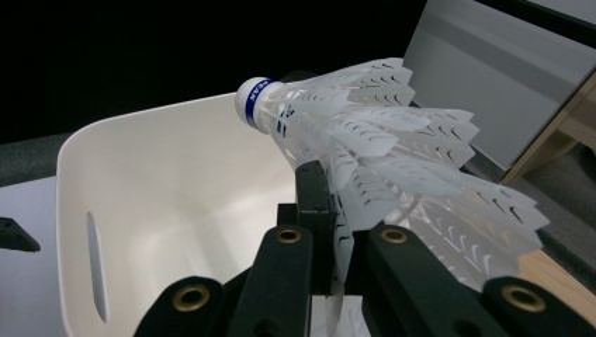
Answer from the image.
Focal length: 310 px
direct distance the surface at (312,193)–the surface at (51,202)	0.38 m
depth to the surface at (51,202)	0.34 m
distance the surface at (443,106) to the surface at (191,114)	1.43 m
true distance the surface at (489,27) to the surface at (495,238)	1.39 m
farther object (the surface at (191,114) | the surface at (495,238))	The surface at (191,114)
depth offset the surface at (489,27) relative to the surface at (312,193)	1.08 m
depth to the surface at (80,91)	0.98 m
